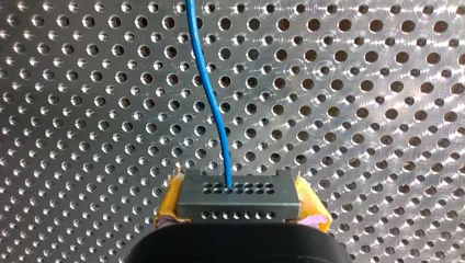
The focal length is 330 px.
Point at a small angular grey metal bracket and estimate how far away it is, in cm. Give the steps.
Location: (260, 199)
Edge pixels: (180, 196), (296, 196)
Span in the image = 296 - 180 = 116 px
Actual span ~ 4.3 cm
Depth = focal length * actual span / span in the image = 330 * 4.3 / 116 = 12.2 cm
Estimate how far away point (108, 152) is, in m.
0.279
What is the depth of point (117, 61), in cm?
24.9
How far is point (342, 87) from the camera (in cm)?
23.5
